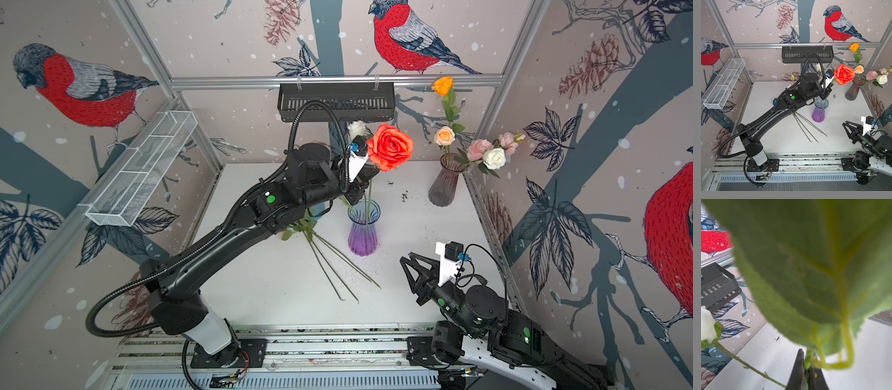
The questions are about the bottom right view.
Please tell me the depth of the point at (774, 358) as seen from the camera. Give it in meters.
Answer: It's 0.534 meters away.
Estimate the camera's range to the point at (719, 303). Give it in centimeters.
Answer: I'd estimate 34.8 centimeters.
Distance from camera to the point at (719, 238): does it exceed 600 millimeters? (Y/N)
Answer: N
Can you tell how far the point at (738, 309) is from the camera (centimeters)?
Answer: 57.4 centimeters from the camera.
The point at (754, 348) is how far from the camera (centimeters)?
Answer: About 59.5 centimeters from the camera.
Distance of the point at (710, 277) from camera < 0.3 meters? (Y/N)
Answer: N
